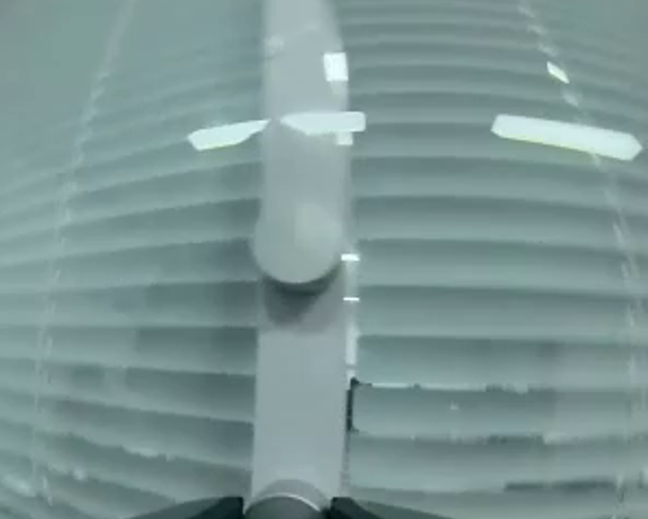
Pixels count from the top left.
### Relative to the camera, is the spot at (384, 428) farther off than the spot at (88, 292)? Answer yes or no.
No.

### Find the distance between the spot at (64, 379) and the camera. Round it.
14 cm.

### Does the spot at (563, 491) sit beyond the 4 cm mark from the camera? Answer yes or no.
Yes.

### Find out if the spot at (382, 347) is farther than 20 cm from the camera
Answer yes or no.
No.

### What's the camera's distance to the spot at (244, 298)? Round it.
15 cm.

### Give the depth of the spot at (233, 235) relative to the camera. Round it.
16 cm.

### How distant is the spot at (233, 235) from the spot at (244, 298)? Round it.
3 cm.

